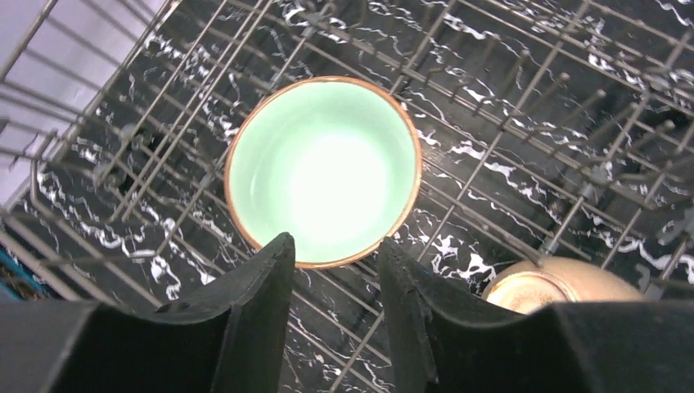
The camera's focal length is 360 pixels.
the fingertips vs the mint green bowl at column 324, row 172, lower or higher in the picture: lower
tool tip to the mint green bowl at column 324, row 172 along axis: 8.5 cm
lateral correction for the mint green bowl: 0.9 cm to the left
